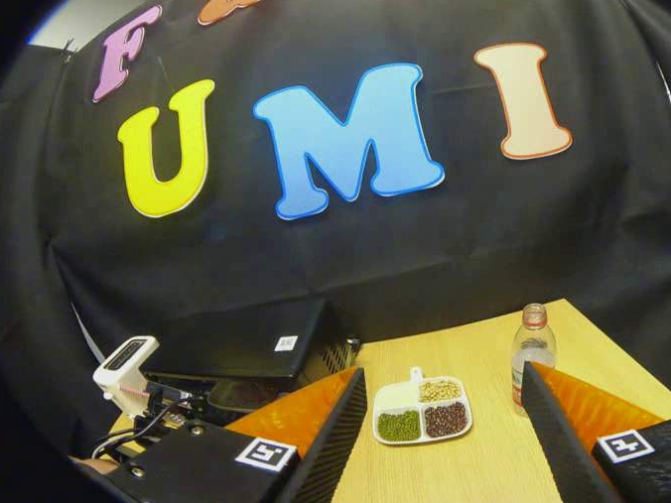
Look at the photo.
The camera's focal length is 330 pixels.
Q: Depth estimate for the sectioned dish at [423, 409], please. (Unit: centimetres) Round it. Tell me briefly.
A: The sectioned dish at [423, 409] lies at roughly 44 centimetres from the camera.
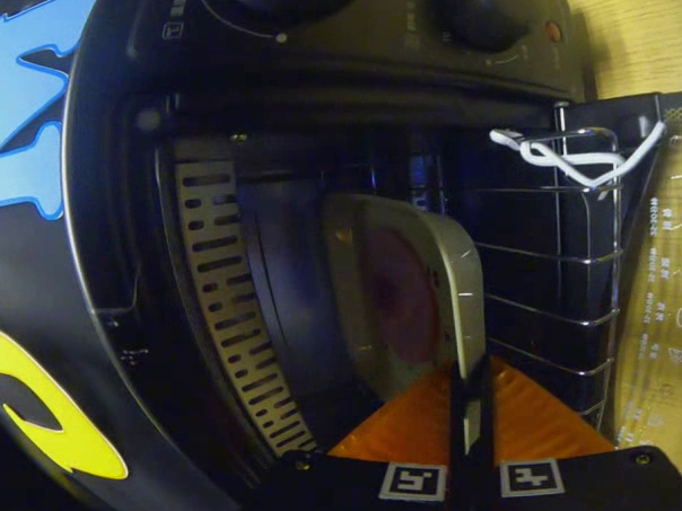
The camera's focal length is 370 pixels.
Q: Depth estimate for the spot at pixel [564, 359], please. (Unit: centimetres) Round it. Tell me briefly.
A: The spot at pixel [564, 359] lies at roughly 13 centimetres from the camera.
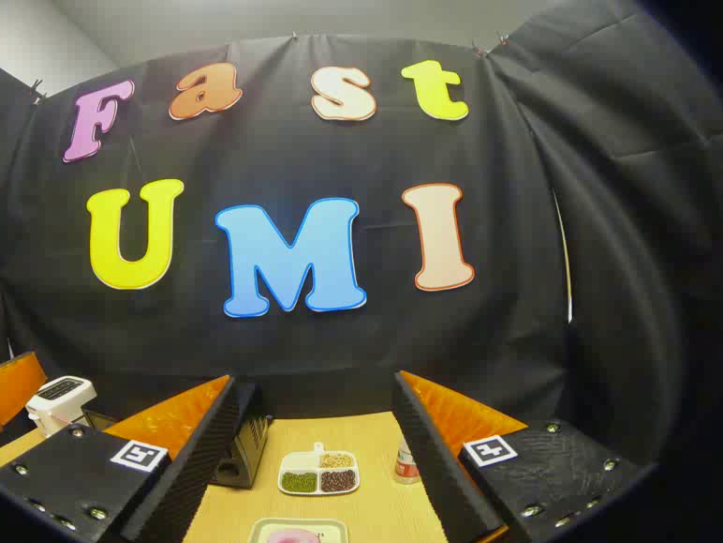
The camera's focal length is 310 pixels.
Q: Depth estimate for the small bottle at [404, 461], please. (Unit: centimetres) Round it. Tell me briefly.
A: The small bottle at [404, 461] lies at roughly 43 centimetres from the camera.
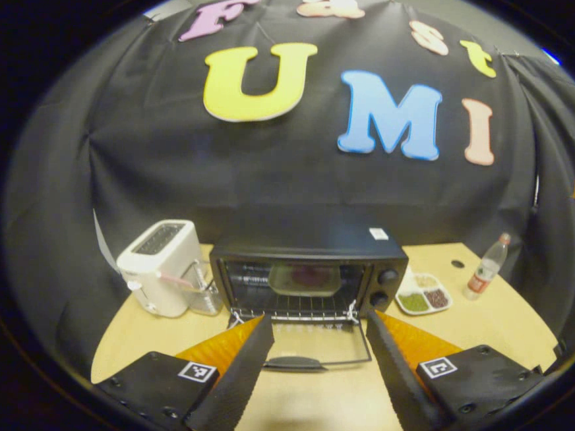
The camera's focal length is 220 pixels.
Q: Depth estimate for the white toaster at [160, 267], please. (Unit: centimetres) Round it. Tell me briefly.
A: The white toaster at [160, 267] lies at roughly 35 centimetres from the camera.
